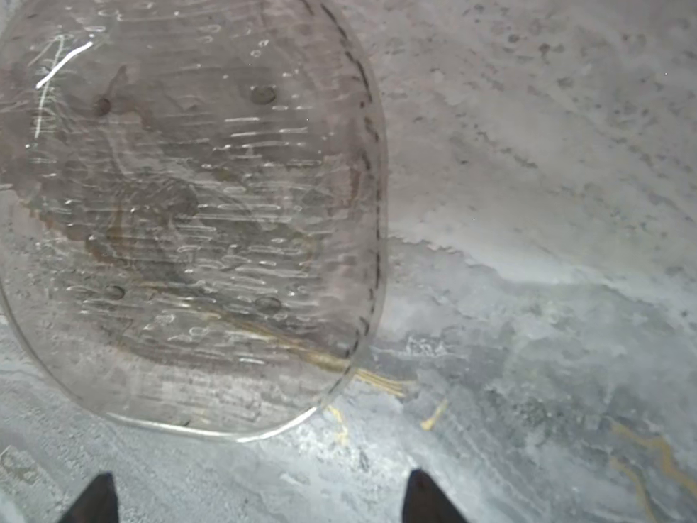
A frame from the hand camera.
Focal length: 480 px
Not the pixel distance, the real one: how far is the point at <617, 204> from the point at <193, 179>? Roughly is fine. 0.13 meters.
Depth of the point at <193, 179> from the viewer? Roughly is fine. 0.16 meters.
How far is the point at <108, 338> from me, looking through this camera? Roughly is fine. 0.18 meters.
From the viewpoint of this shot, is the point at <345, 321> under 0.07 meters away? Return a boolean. False
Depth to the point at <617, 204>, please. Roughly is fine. 0.15 meters.
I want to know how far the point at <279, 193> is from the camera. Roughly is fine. 0.16 meters.
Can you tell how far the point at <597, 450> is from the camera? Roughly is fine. 0.16 meters.
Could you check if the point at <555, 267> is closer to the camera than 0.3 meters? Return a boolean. True
